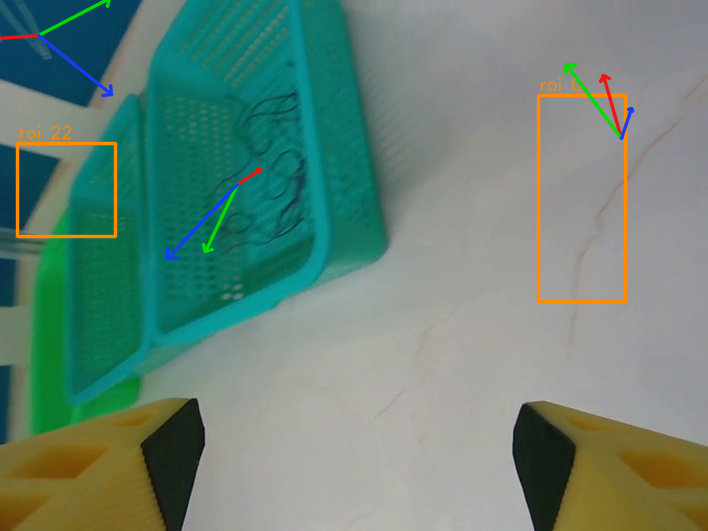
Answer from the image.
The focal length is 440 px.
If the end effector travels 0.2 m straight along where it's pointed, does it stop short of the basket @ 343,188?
yep
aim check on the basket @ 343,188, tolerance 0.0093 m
nope
